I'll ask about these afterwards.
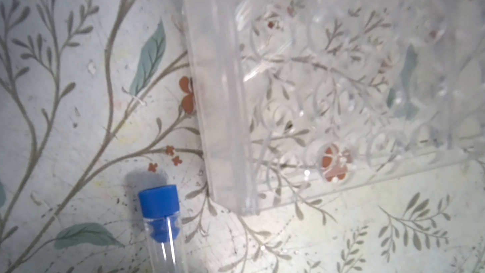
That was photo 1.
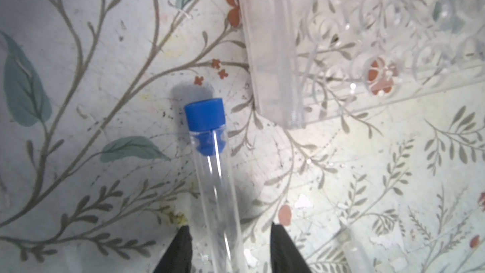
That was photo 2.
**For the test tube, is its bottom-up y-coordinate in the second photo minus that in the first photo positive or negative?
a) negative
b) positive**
b

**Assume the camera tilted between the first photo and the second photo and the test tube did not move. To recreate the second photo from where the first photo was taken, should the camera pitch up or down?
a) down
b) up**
a

